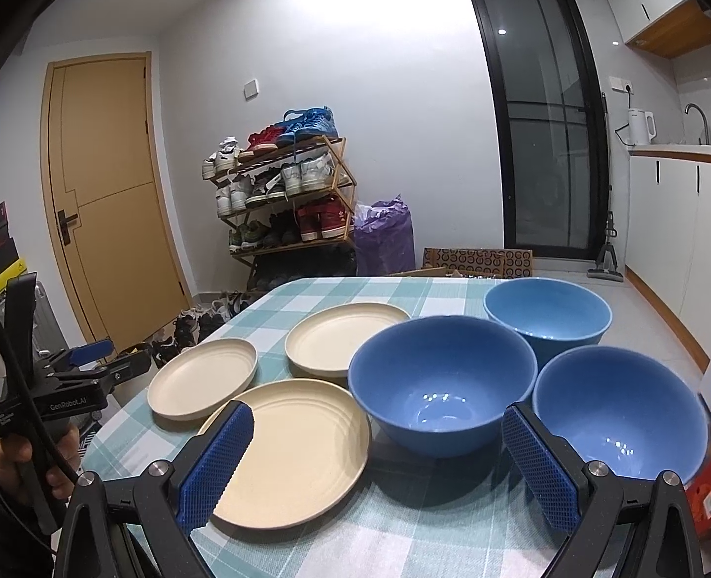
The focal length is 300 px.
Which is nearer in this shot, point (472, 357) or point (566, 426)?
point (566, 426)

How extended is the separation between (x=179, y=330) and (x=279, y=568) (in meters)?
1.638

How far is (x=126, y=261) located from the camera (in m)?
1.628

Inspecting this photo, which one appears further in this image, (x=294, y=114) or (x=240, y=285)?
(x=240, y=285)

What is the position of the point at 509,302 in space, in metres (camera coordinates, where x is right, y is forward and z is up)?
(0.209, 0.376, -0.014)

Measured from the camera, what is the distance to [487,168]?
43.93 inches

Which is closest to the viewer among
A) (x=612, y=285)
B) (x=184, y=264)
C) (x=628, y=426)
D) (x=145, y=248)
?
(x=628, y=426)

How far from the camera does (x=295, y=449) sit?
273 millimetres

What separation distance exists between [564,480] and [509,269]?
1277 mm

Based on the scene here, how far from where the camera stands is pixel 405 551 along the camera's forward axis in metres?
0.161

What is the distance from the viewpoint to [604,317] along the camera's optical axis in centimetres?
26.5

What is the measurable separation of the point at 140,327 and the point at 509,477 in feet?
7.424

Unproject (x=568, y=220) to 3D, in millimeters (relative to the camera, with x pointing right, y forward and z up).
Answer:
(1347, 1564, 484)

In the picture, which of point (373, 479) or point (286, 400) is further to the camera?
point (286, 400)

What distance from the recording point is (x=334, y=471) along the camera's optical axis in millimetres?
239

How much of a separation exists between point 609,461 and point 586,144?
6.492 feet

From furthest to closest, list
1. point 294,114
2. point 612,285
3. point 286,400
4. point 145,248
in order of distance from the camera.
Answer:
1. point 145,248
2. point 612,285
3. point 294,114
4. point 286,400

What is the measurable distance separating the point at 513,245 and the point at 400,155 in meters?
1.038

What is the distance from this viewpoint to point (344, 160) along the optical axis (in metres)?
1.342

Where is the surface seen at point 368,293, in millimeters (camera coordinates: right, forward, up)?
(27, 647, -9)

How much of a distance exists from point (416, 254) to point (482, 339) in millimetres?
1118

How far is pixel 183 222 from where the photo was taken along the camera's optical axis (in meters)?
1.986

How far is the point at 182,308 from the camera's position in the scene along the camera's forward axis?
2.062m
